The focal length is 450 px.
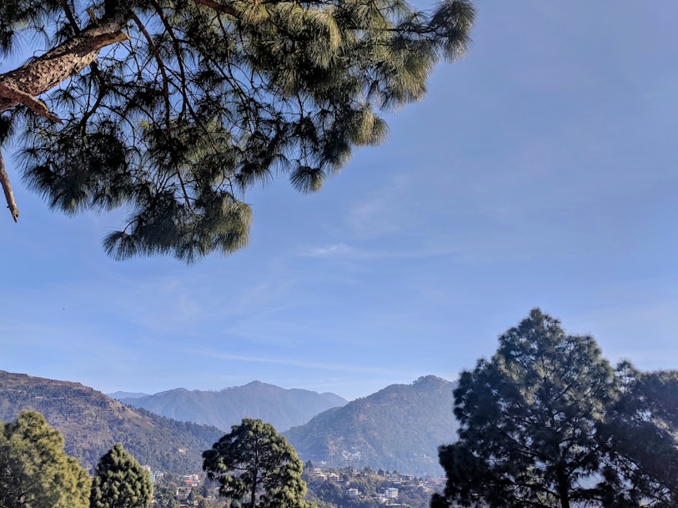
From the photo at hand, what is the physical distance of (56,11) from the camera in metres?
3.82

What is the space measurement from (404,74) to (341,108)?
26.2 inches

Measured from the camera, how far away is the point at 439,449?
11148 millimetres

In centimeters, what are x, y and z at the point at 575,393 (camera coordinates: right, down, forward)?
(509, 298, 968)

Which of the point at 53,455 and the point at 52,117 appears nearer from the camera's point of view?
the point at 52,117

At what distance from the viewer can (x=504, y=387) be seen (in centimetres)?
996

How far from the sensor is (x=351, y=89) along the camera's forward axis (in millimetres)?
3570

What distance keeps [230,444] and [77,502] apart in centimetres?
504

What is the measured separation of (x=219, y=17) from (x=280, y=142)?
3.73 feet

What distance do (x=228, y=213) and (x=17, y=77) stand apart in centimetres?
170

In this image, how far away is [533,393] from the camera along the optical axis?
975 centimetres

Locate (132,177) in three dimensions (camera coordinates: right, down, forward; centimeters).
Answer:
(-185, -69, 403)

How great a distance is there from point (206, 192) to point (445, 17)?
7.67 feet

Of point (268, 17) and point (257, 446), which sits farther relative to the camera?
point (257, 446)

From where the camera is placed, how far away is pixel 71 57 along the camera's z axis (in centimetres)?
256

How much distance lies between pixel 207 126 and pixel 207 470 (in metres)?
15.6

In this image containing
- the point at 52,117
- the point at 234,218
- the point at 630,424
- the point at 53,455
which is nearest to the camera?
the point at 52,117

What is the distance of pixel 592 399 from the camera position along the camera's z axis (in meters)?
9.52

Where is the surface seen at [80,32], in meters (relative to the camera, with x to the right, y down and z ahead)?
(-1.55, -1.33, 2.69)

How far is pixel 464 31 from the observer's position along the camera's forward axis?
3175 mm

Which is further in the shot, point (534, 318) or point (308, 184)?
point (534, 318)

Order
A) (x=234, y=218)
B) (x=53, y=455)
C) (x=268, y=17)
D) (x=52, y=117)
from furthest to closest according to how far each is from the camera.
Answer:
(x=53, y=455) > (x=234, y=218) > (x=268, y=17) > (x=52, y=117)

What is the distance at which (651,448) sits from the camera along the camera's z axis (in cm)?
869
